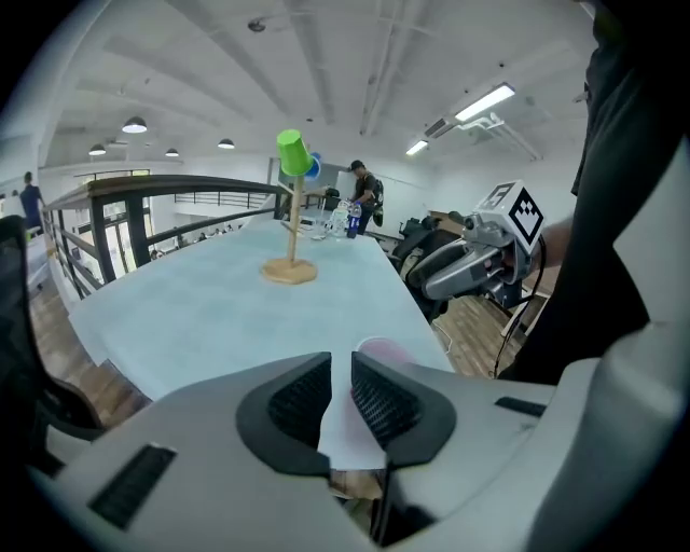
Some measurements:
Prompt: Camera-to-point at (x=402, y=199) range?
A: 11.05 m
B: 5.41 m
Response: B: 5.41 m

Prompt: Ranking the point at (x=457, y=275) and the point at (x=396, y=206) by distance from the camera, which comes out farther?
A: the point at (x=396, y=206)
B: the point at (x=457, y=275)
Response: A: the point at (x=396, y=206)

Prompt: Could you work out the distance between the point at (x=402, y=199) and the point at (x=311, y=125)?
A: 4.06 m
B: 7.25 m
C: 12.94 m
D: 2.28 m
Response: A: 4.06 m

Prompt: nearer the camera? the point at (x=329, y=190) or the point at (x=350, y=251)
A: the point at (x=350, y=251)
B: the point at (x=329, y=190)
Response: A: the point at (x=350, y=251)

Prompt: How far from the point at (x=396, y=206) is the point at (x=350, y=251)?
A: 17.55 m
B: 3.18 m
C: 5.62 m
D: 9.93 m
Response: C: 5.62 m

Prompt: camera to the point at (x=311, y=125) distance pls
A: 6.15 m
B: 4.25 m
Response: B: 4.25 m

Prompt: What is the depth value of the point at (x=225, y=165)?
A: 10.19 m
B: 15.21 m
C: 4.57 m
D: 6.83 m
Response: C: 4.57 m

